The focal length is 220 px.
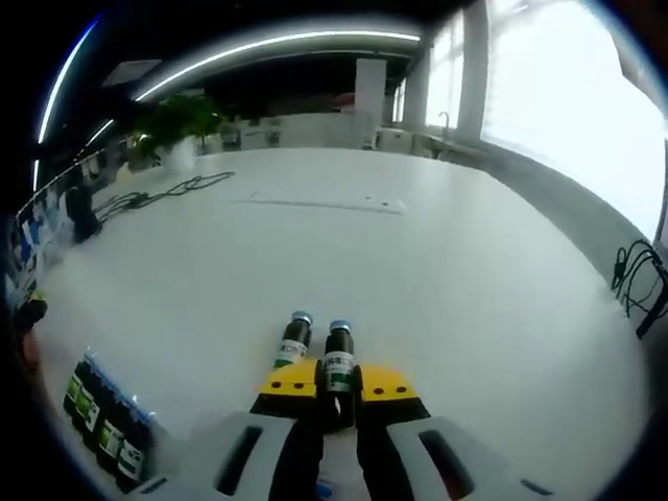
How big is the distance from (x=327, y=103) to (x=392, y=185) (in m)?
4.24

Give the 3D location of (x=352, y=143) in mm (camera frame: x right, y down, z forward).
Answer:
(53, -770, 1362)

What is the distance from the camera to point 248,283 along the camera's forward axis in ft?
0.61

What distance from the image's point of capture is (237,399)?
10.2cm

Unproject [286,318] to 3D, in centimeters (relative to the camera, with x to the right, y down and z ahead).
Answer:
(-4.4, 4.7, 15.9)

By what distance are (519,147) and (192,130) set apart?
69.21 inches

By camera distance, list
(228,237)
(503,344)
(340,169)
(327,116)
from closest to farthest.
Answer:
(503,344) < (228,237) < (340,169) < (327,116)

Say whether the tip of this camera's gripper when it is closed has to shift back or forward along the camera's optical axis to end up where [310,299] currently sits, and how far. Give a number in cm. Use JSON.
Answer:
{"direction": "forward", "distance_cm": 4.9}

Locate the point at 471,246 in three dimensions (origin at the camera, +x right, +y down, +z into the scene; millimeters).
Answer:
(164, -13, 252)

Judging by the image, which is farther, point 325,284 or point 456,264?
point 456,264

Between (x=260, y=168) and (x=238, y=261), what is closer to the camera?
(x=238, y=261)

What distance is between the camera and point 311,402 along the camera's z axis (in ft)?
0.23

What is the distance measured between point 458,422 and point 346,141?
1526 mm

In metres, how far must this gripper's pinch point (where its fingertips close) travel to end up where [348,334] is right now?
0.01

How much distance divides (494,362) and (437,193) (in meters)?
0.36

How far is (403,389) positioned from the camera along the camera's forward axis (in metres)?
0.08

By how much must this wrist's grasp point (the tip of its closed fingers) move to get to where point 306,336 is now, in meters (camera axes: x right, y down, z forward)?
(-0.036, -0.004, 0.005)

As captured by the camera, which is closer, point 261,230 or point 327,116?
point 261,230

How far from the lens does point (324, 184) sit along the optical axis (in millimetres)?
417

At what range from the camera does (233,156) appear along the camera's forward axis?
77.8cm

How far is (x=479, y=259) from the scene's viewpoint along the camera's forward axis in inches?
9.07

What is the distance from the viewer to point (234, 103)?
10.846 feet

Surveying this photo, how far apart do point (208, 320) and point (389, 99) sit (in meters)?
4.93

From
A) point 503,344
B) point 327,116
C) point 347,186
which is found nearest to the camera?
point 503,344

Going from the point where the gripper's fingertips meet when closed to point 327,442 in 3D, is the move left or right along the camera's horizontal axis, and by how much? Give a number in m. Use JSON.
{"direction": "left", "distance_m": 0.021}

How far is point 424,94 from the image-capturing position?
285.7 centimetres

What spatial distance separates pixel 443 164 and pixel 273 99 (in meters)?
4.24
